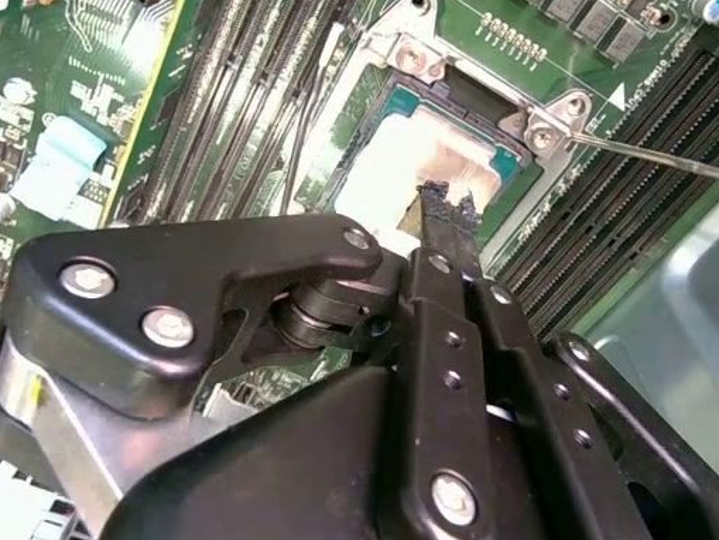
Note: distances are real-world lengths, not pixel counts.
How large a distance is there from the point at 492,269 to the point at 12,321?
0.16 metres

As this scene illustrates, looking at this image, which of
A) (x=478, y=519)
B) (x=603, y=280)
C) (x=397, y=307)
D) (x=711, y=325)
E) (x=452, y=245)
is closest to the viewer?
(x=478, y=519)

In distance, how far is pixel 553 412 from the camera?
8.6 centimetres

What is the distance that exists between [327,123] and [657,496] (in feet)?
0.43

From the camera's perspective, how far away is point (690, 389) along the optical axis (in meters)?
0.16

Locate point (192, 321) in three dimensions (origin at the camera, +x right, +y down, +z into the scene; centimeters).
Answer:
(-2.2, 0.7, 7.4)

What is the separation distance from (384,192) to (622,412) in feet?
0.32

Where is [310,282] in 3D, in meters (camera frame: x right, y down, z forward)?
(-0.009, 0.002, 0.108)

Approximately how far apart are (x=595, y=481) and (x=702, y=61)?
0.14 m

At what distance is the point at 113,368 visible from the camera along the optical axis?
0.219ft

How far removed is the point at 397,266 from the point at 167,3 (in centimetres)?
10.2

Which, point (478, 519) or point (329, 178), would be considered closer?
point (478, 519)

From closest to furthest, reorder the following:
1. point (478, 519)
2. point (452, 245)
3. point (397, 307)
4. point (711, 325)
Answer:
point (478, 519)
point (397, 307)
point (452, 245)
point (711, 325)

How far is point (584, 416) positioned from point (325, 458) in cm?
4.5

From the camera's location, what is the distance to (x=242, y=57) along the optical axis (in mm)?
162

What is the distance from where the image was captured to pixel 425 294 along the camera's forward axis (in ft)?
0.35

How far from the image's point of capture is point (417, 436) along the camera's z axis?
0.07 metres

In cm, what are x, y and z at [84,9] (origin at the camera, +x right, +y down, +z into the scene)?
(-7.8, -7.4, 16.1)

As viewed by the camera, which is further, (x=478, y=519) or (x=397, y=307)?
(x=397, y=307)

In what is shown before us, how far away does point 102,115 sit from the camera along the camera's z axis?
17.8cm

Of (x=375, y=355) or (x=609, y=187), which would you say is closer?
(x=375, y=355)

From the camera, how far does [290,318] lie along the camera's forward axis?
110mm

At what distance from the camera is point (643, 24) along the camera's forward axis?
0.15 meters
